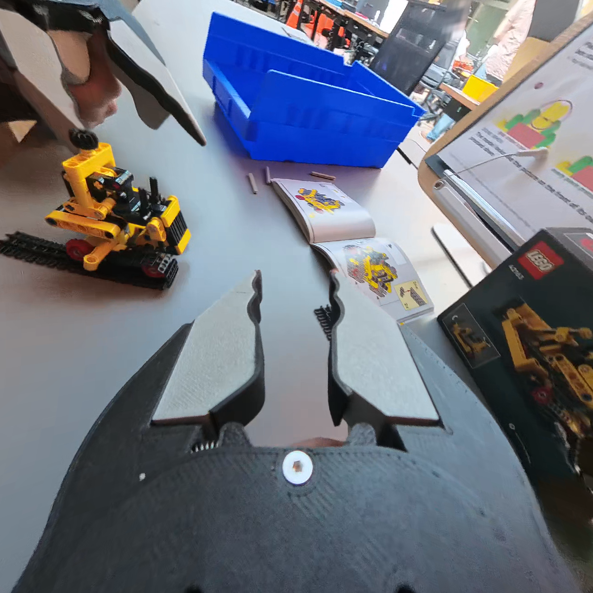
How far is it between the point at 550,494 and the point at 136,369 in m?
0.31

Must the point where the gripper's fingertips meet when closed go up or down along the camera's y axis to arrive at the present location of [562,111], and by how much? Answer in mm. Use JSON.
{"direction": "up", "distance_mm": 170}

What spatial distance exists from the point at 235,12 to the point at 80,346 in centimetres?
169.0

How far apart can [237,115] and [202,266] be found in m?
0.23

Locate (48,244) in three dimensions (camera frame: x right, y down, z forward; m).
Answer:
(-0.182, -0.038, 0.183)

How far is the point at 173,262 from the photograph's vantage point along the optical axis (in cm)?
18.9

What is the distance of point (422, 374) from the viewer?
7.4cm

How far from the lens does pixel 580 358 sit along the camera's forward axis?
156 millimetres

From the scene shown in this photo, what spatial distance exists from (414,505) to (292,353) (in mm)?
149

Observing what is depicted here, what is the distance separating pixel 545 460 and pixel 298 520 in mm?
237

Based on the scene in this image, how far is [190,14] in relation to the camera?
78.0 centimetres

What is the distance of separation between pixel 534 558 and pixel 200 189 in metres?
0.32

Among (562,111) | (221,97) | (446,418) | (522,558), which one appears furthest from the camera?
(221,97)

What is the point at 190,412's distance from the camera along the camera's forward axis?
64 millimetres

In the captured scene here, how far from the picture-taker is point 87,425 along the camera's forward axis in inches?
5.17

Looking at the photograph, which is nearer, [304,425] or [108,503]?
[108,503]

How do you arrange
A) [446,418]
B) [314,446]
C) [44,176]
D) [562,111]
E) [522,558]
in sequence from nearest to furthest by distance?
[522,558], [446,418], [314,446], [44,176], [562,111]

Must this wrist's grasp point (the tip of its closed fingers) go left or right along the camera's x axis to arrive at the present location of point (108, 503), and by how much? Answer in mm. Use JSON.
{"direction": "left", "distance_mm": 36}

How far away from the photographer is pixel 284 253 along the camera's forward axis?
25.6 centimetres

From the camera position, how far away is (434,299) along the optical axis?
286 millimetres

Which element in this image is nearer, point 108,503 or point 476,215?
point 108,503

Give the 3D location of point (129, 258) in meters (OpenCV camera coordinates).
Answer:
(-0.119, -0.027, 0.177)

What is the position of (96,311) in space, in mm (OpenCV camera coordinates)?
(-134, 10, 167)

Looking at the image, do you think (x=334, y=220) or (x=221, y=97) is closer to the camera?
(x=334, y=220)

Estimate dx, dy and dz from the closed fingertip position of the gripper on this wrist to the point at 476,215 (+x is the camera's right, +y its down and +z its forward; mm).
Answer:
(196, -74, 117)

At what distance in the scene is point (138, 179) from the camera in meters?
0.26

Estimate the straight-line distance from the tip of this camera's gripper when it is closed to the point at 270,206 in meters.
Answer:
0.18
